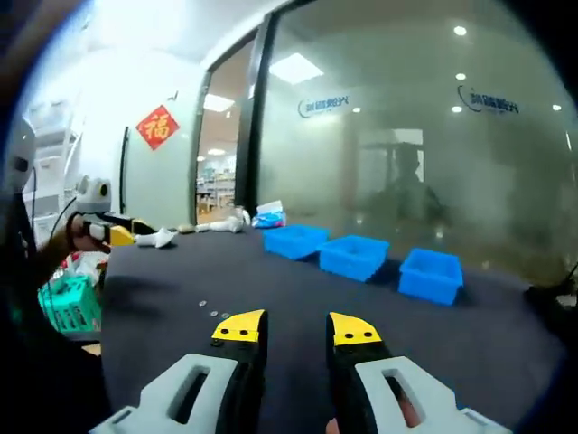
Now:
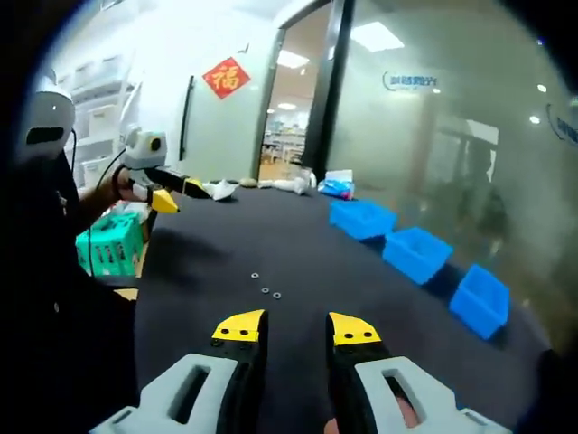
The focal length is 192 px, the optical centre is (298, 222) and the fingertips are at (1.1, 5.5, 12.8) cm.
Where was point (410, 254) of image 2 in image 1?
[348, 258]
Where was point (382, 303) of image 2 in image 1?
[332, 304]
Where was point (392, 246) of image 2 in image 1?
[327, 255]
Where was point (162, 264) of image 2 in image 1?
[118, 307]
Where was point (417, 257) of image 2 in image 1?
[356, 259]
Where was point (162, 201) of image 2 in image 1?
[119, 234]
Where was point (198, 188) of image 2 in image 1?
[145, 226]
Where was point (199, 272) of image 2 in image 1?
[152, 309]
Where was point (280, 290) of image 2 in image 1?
[228, 311]
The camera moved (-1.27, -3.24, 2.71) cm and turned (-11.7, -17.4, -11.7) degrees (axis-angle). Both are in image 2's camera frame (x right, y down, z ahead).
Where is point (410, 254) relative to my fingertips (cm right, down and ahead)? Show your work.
Same point in image 1: (348, 258)
Lens distortion: too large to triangulate
Depth ≈ 30.0 cm
Right of the camera ≈ 20.2 cm
Down from the camera ≈ 5.7 cm
Offset = (right, down, depth) - fingertips = (20.2, 5.7, 30.0) - (1.1, 5.5, 12.8) = (19.1, 0.2, 17.2) cm
Would closing now pinch that exact spot? no
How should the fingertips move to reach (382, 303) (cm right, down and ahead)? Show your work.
Same point in image 1: (332, 304)
Lens distortion: too large to triangulate
Depth ≈ 24.3 cm
Right of the camera ≈ 12.3 cm
Down from the camera ≈ 11.7 cm
Offset = (right, down, depth) - fingertips = (12.3, 11.7, 24.3) - (1.1, 5.5, 12.8) = (11.2, 6.2, 11.5) cm
Would closing now pinch that exact spot? no
